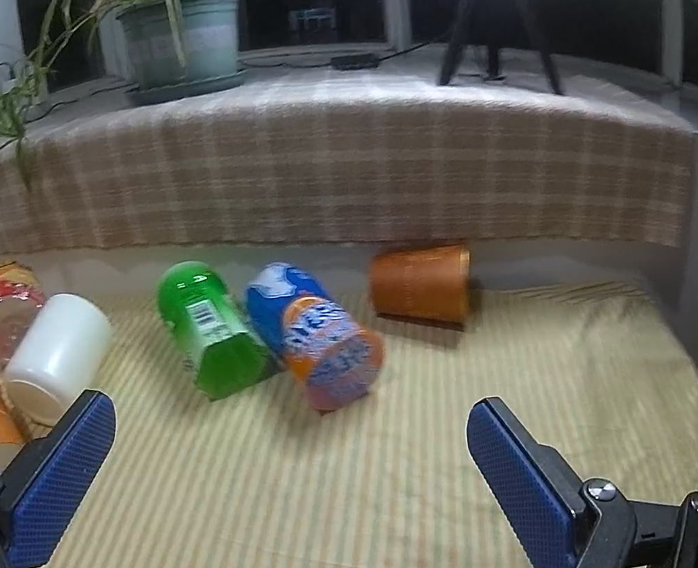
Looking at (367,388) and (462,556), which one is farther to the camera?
(367,388)

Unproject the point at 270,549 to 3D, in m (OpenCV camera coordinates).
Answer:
(-0.041, 0.158, 0.215)

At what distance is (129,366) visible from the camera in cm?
34.3

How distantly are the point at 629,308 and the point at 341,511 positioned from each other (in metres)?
0.345

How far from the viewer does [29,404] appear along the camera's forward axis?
0.841ft

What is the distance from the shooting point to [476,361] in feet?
1.131

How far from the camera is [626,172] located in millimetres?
346

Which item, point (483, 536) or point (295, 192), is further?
point (295, 192)

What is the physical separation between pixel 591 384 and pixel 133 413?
37.2cm

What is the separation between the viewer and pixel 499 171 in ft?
1.160

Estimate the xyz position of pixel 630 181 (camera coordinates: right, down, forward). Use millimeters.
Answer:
(287, -97, 350)

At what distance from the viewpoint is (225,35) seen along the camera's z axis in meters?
0.408

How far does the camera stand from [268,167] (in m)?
0.354

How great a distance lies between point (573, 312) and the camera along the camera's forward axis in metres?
0.376

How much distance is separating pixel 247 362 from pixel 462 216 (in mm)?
227

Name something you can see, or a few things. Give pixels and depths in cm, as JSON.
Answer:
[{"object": "blue-and-orange cup", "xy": [319, 336], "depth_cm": 28.5}, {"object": "green cup", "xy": [216, 336], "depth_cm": 29.2}]

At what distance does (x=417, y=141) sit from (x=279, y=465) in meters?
0.273

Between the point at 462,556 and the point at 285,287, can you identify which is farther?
the point at 285,287
